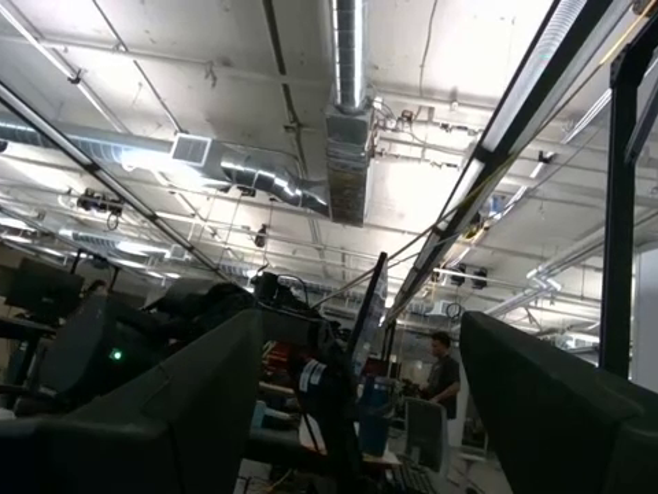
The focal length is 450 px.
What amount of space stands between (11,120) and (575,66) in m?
3.845

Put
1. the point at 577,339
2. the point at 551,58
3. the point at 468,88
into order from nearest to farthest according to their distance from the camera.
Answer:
the point at 551,58 → the point at 468,88 → the point at 577,339

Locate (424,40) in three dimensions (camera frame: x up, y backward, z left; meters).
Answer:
(1.031, -2.226, -0.476)

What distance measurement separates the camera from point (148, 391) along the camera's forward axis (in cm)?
6.5

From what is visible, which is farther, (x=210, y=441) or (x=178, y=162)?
(x=178, y=162)

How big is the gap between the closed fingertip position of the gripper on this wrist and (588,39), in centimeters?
144.6

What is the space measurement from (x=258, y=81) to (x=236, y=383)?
2929 millimetres

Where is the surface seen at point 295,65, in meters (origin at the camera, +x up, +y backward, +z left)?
(1.054, -2.579, 0.195)

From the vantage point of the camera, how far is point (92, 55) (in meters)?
2.870

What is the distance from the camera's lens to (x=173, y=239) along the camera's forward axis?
4899 millimetres

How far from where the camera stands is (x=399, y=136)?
292.9 cm

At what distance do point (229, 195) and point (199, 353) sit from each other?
4.466m

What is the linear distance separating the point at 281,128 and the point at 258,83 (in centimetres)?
44.7

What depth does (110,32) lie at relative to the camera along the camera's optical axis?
2.641 m

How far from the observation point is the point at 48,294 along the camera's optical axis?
345.4 cm

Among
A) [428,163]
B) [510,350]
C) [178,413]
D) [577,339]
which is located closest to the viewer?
[178,413]

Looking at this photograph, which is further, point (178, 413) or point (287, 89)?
point (287, 89)

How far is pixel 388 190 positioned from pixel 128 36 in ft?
6.869

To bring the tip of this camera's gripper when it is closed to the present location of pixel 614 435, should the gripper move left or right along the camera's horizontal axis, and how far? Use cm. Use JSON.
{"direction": "right", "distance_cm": 2.8}

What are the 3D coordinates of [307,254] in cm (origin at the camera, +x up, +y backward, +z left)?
(-8.8, -517.7, 24.8)

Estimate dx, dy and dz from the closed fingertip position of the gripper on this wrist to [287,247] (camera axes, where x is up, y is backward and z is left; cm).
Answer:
(1.2, -504.5, 49.4)

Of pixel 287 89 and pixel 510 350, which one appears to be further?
pixel 287 89

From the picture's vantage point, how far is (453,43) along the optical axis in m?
2.193

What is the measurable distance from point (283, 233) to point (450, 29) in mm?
3129

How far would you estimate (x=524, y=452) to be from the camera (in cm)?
7.8

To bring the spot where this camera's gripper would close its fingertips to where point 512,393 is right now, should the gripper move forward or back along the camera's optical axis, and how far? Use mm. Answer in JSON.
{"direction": "back", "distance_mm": 28}

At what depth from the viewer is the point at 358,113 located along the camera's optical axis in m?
2.448
